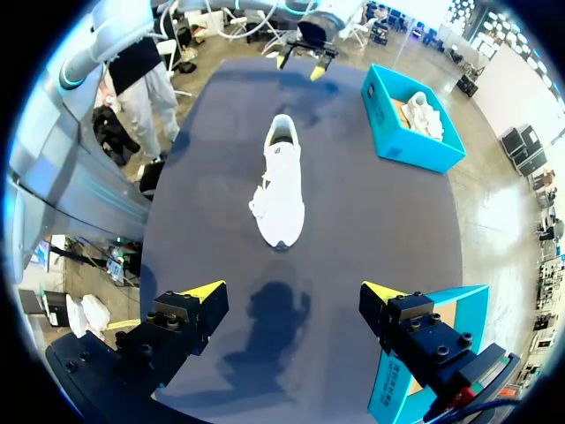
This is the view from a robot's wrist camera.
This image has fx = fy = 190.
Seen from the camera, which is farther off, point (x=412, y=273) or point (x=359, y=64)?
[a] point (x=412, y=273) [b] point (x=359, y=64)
b
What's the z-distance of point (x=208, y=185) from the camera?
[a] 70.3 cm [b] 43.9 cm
b
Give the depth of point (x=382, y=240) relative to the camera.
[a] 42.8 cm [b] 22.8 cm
a
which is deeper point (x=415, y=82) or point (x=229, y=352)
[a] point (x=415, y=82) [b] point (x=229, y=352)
a
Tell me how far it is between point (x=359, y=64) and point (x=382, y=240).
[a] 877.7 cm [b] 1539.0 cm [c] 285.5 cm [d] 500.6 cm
c
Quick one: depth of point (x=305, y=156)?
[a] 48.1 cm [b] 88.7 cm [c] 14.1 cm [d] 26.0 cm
a
